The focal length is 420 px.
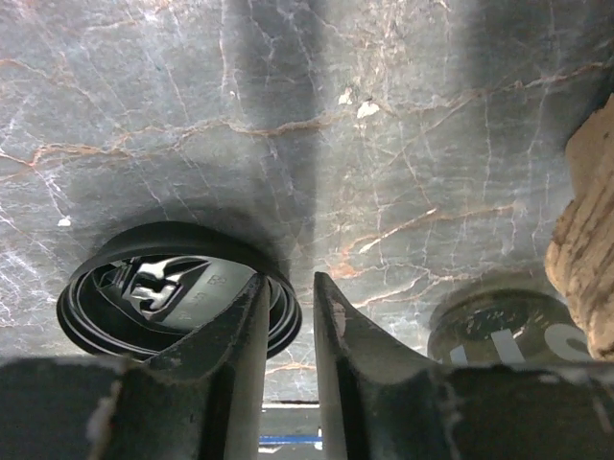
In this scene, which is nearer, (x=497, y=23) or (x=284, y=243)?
(x=497, y=23)

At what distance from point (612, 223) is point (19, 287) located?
0.201 meters

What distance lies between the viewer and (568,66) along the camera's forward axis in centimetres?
11.3

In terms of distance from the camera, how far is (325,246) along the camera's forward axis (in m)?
0.160

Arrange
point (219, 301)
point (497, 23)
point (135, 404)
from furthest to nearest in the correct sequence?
1. point (219, 301)
2. point (497, 23)
3. point (135, 404)

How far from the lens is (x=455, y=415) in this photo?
0.103ft

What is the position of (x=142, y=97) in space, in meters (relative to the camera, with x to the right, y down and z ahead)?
(-0.045, -0.037, 0.112)

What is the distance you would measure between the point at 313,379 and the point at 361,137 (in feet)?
0.553

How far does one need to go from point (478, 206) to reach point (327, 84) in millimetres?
73

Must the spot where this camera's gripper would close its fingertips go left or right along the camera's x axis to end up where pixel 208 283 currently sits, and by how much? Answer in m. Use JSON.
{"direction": "left", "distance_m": 0.033}

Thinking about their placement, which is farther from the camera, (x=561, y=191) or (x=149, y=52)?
(x=561, y=191)

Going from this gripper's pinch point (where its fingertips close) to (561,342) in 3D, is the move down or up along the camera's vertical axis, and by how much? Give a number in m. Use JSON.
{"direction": "down", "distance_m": 0.023}

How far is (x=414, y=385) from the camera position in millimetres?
38

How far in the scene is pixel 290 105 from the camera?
0.383 feet

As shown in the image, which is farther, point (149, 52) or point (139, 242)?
point (139, 242)

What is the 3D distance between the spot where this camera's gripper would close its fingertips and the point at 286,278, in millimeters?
20

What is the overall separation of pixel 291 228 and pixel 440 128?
0.201 feet

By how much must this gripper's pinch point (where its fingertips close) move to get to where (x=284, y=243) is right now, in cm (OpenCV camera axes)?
(-0.2, -1.4, 0.9)

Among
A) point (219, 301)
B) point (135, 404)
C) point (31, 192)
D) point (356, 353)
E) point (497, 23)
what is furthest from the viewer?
point (219, 301)

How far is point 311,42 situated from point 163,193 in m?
0.069

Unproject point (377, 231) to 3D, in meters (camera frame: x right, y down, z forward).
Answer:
(0.026, 0.001, 0.156)

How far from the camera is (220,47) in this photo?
0.341ft

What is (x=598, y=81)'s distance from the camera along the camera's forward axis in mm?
117

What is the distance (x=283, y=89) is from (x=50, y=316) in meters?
0.154

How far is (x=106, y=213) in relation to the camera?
14.2 centimetres

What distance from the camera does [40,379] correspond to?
32 millimetres

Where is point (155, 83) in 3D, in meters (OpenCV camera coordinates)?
(-0.041, -0.039, 0.110)
